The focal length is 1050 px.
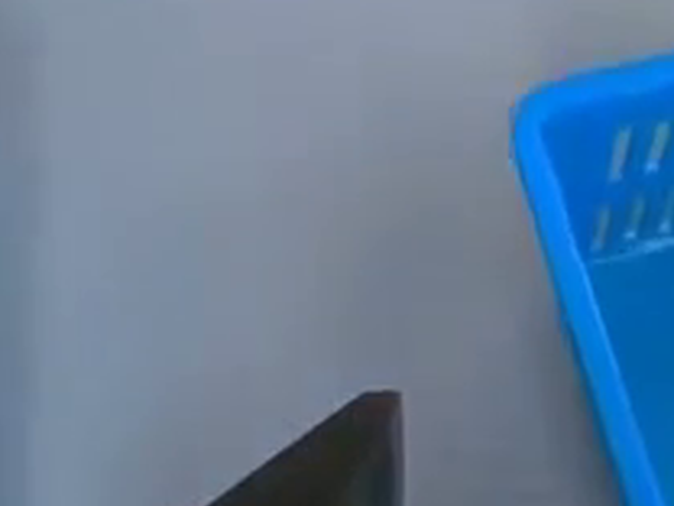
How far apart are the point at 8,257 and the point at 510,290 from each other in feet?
0.307

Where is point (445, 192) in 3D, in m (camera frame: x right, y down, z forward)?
(0.022, -0.012, 0.206)

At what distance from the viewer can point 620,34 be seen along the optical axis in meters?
0.213

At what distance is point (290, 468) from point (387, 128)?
0.435 ft

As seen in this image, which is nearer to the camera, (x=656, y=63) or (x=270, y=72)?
(x=656, y=63)

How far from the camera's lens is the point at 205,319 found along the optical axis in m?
0.202

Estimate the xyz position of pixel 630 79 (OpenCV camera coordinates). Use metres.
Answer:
(0.044, -0.026, 0.154)

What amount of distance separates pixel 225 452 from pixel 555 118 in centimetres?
8.6

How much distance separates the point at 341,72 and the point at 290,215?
32mm

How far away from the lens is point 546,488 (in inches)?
7.40

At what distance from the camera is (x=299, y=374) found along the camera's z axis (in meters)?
0.197

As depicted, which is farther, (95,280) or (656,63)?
(95,280)

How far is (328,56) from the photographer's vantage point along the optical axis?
21.6cm

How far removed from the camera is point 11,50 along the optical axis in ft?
0.723

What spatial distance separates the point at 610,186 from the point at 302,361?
0.065 metres

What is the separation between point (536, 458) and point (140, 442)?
0.071 metres

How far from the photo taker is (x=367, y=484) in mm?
84

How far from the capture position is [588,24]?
0.215 meters

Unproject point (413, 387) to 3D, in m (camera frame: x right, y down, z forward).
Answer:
(0.015, 0.025, 0.195)

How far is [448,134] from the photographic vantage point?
0.209 m
